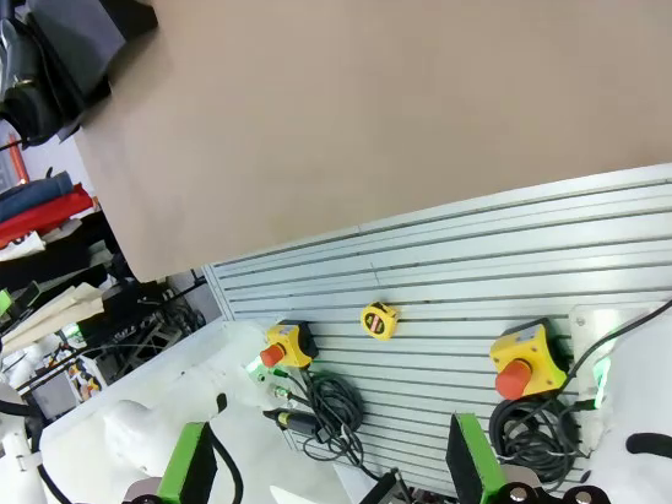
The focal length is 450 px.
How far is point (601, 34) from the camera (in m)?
0.232
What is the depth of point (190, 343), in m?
2.136
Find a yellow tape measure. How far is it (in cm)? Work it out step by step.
Location: (379, 316)
Opposite edges: (362, 312), (394, 328)
Size in the image = sqrt((394 - 362)^2 + (328 - 312)^2) = 36 px
True size: about 6.0 cm
Distance = focal length * true size / size in the image = 450 * 6.0 / 36 = 75.0 cm
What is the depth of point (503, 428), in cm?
62.1
